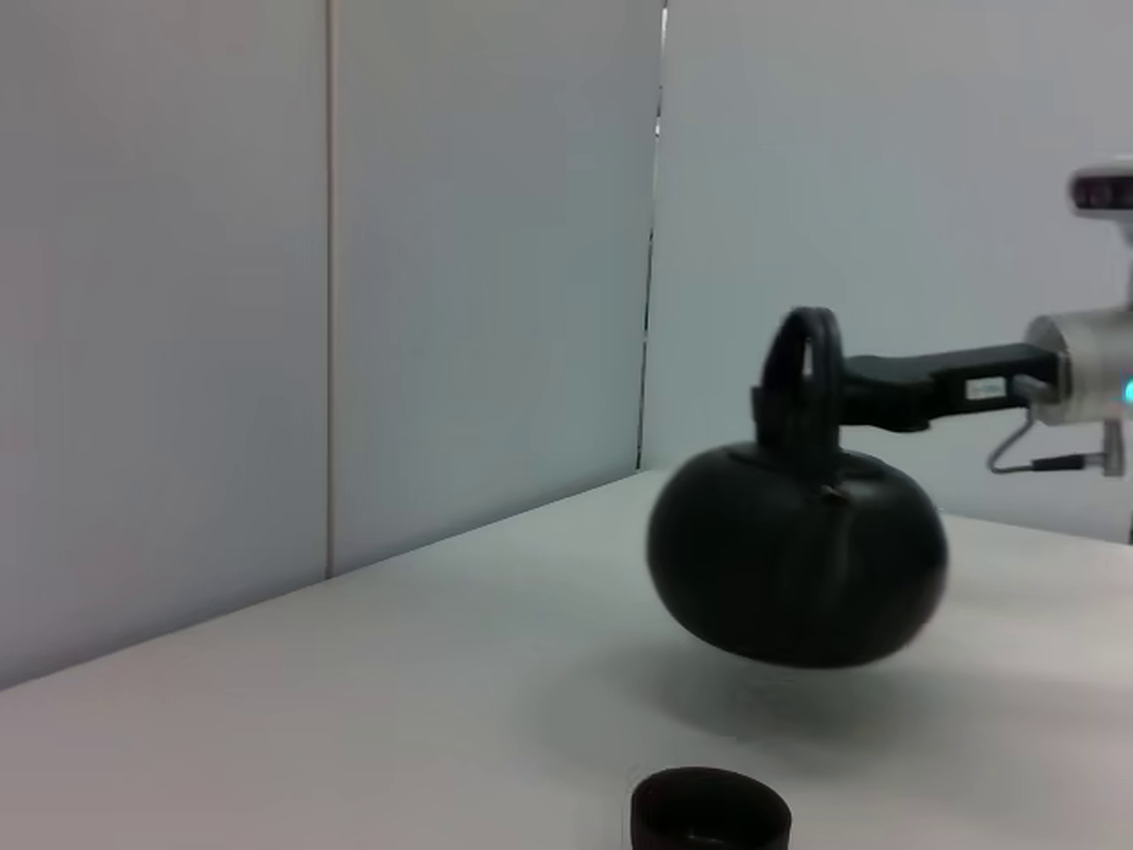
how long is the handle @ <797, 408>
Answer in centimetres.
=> 6.2
